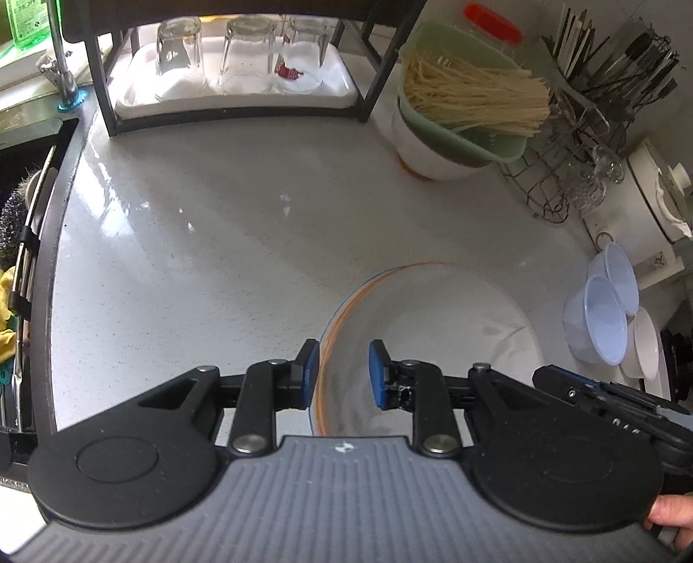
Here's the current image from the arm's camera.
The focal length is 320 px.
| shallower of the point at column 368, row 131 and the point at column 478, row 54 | the point at column 478, row 54 |
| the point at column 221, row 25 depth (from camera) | 25.3cm |
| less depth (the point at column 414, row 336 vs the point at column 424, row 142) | the point at column 414, row 336 |
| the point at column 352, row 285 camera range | 26.9cm |
